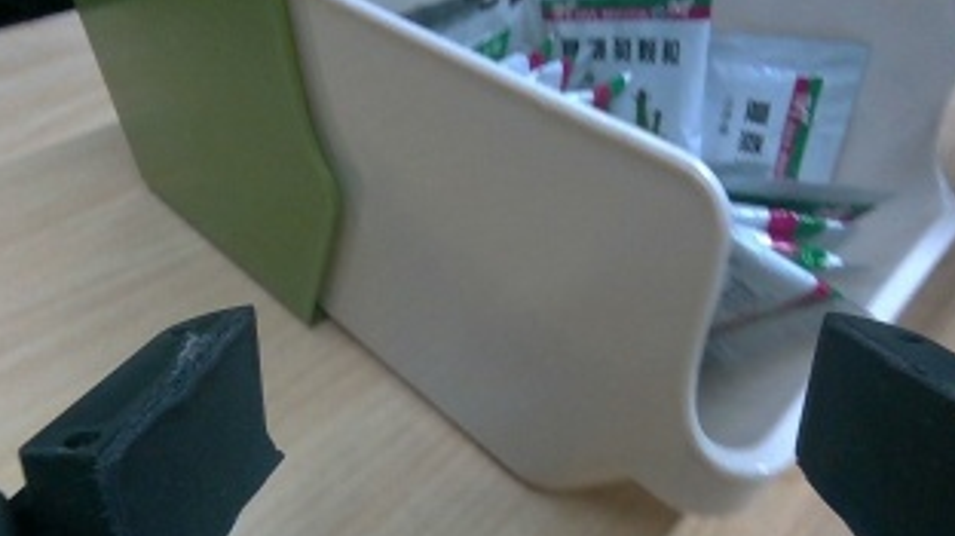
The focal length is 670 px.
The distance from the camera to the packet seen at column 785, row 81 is 201 mm.
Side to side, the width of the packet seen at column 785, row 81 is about 42 mm.
